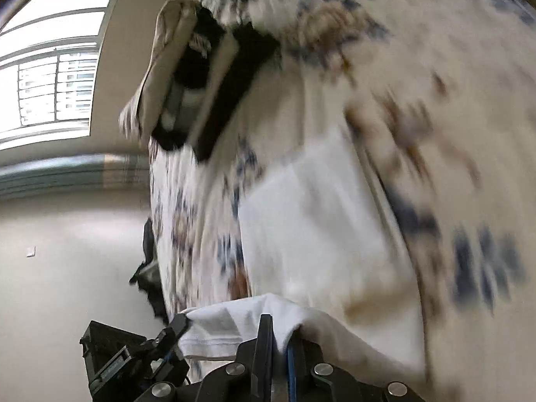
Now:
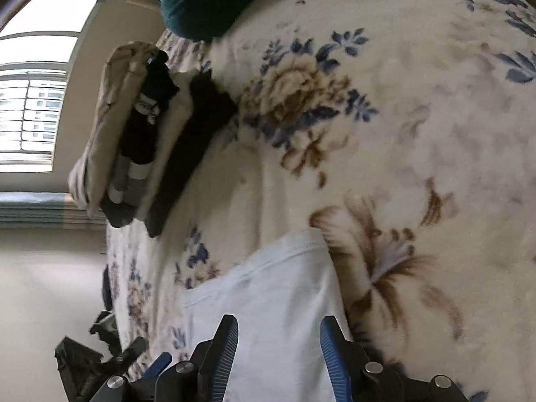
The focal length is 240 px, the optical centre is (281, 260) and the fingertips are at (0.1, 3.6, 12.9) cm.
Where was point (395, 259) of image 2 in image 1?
[415, 127]
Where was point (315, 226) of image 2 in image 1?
[349, 116]
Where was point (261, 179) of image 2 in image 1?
[303, 91]
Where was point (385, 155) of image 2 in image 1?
[400, 60]
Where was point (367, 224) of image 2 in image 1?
[391, 108]
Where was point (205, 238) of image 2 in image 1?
[253, 144]
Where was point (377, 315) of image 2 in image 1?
[406, 173]
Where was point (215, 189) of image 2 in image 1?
[263, 106]
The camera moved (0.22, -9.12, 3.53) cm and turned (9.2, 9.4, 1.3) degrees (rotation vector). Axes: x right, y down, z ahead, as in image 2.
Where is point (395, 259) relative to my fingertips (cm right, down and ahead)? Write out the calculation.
Match in image 1: (415, 127)
Lens distortion: too large to triangulate
Estimated depth ~ 16.6 cm
Right of the camera ~ 8.6 cm
Down from the camera ~ -0.1 cm
Offset = (right, down, depth) - fingertips = (8.6, -0.1, 16.6) - (0.1, 3.6, 12.9) = (8.5, -3.7, 3.7) cm
Between the fingers? no
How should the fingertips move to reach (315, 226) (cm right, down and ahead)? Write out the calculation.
Match in image 1: (349, 116)
Lens distortion: too large to triangulate
Estimated depth ~ 21.6 cm
Right of the camera = (x - centre x) * depth / focal length = (315 - 281) * 21.6 / 240 = 3.1 cm
Down from the camera = (y - centre y) * depth / focal length = (226 - 260) * 21.6 / 240 = -3.1 cm
Offset = (right, down, depth) - fingertips = (3.1, -3.1, 21.6) - (0.1, 3.6, 12.9) = (3.0, -6.7, 8.7) cm
Between the fingers? no
